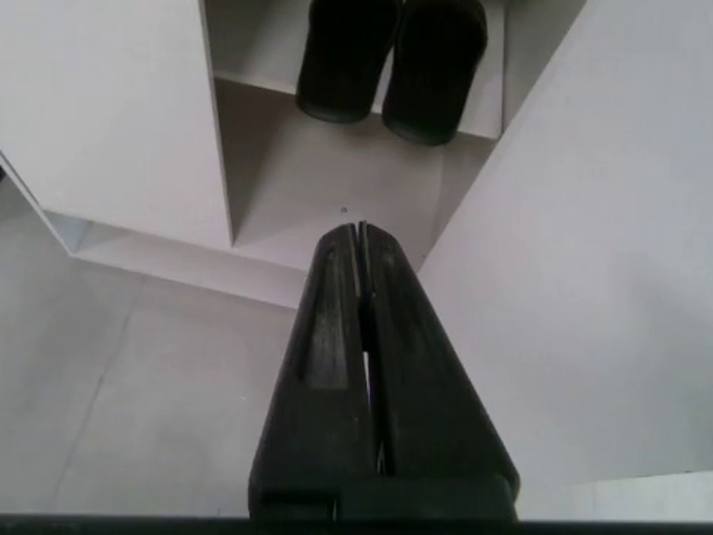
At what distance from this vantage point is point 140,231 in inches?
27.07

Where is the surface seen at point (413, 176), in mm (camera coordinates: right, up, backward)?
(89, 145, -778)

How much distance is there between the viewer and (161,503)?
619mm

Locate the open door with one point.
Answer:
(651, 268)

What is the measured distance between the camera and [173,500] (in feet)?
2.028

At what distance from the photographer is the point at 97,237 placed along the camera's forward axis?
0.735 metres

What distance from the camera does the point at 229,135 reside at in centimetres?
75.8

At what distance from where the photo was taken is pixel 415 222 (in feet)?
2.393

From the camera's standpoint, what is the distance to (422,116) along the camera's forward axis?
1.541ft

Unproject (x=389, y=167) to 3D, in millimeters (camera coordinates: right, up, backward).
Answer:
(52, 160, -780)

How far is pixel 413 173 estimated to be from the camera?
779mm
